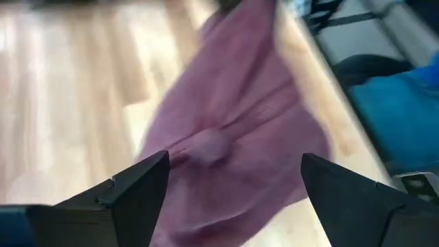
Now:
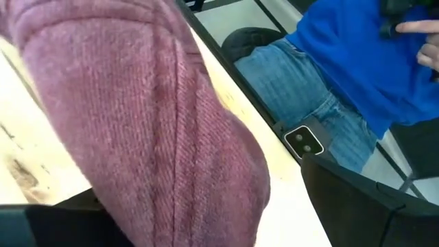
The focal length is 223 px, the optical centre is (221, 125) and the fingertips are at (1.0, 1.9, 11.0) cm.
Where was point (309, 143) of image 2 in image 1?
[430, 192]
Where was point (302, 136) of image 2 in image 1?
[424, 182]
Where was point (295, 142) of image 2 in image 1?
[411, 187]
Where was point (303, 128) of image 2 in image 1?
[423, 176]
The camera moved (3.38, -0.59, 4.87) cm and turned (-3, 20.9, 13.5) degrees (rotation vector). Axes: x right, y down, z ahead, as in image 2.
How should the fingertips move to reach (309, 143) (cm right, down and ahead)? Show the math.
In image 1: (430, 192)
Lens distortion: small
With the camera's turn undone = (430, 192) rotated by (3, -20.9, -13.5) degrees = (317, 136)
Shift in x = 317 - 309 = 8 px, too small to triangulate
Depth by eye ≈ 28.7 cm
Right of the camera = (x - centre x) · depth / focal length = (309 - 221) · 28.7 / 223 = 11.3 cm
Down from the camera = (y - centre y) · depth / focal length = (143 - 125) · 28.7 / 223 = 2.3 cm
From the fingertips = (right, down, depth) - fingertips = (11.3, 2.3, 28.7) - (1.0, 1.9, 11.0) = (10.3, 0.4, 17.7) cm
Between the fingers? no
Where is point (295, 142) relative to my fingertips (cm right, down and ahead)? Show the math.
In image 1: (411, 187)
Lens distortion: small, but the point shifts too little to triangulate reliably
Depth by eye ≈ 30.0 cm
Right of the camera ≈ 10.1 cm
Down from the camera ≈ 2.2 cm
From the fingertips = (right, down, depth) - fingertips = (10.1, 2.2, 30.0) - (1.0, 1.9, 11.0) = (9.1, 0.3, 19.0) cm
Between the fingers? no
